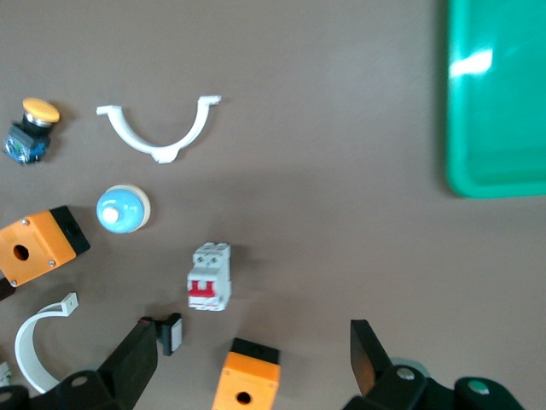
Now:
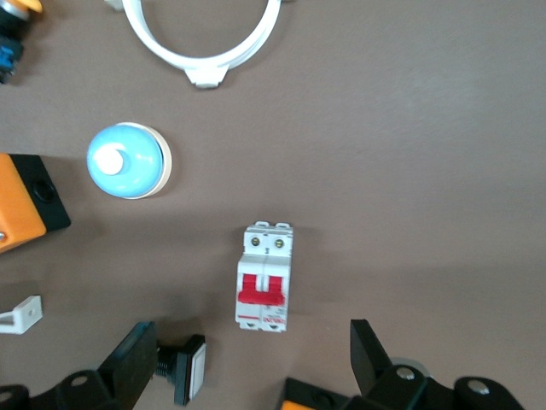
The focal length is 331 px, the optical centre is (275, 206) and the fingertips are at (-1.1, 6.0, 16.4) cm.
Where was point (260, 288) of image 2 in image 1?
[201, 288]
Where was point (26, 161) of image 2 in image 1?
[60, 212]
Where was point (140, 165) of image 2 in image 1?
[129, 214]
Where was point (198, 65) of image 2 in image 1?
[159, 150]
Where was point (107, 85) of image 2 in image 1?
[104, 160]
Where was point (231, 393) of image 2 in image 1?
[200, 348]
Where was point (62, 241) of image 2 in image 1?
[86, 257]
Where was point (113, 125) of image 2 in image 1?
[110, 188]
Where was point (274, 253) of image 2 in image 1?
[212, 265]
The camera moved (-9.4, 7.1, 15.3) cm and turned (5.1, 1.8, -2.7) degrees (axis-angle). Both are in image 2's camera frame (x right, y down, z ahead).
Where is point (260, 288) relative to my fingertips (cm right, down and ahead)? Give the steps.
Same point in image 1: (201, 288)
Lens distortion: small
With the camera's turn undone = (201, 288) rotated by (-5.1, -1.8, 2.7) degrees = (183, 317)
Parallax in x = 183 - 260 = -77 px
Pixels from centre = 183 - 275 = -92 px
Depth = (focal length * move right - pixels from centre * move ahead) / parallax = (331 * (-9.4) - (-92) * 15.3) / (-77) = (-3111.4 - (-1407.6)) / (-77) = -1703.8 / (-77) = 22.1 cm
Right of the camera = (x - centre x) * depth / focal length = (260 - 275) * 22.1 / 331 = -1.0 cm
Down from the camera = (y - centre y) * depth / focal length = (288 - 206) * 22.1 / 331 = 5.5 cm
From the fingertips = (right, down, depth) - fingertips = (-1.0, 5.5, 22.1) - (-1.1, 6.0, 16.4) = (0.1, -0.5, 5.7) cm
Between the fingers? no
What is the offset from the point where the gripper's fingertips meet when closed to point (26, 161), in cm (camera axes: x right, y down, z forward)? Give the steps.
Same point in image 1: (60, 212)
Lens distortion: small
With the camera's turn undone = (60, 212) rotated by (-5.1, -1.8, 2.7) degrees = (43, 231)
Parallax in y = 231 - 161 = 70 px
Pixels from centre = 231 - 206 = 25 px
Depth = (focal length * move down - pixels from centre * move ahead) / parallax = (331 * 7.1 - 25 * 15.3) / 70 = (2350.1 - 382.5) / 70 = 1967.6 / 70 = 28.1 cm
Right of the camera ~ -21.3 cm
Down from the camera ~ -3.8 cm
From the fingertips = (right, down, depth) - fingertips = (-21.3, -3.8, 28.1) - (-1.1, 6.0, 16.4) = (-20.2, -9.8, 11.7) cm
Between the fingers? no
